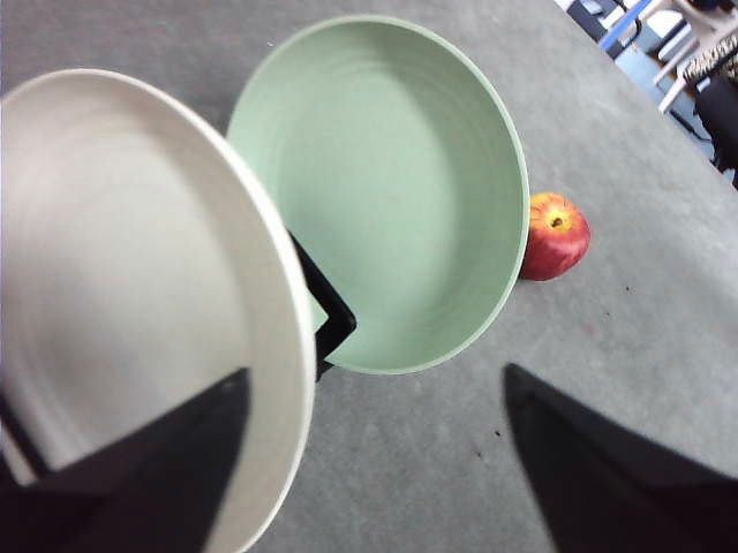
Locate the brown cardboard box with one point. I don't see any brown cardboard box in this image.
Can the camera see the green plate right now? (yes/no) yes
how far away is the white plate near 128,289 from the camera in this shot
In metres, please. 0.229 metres
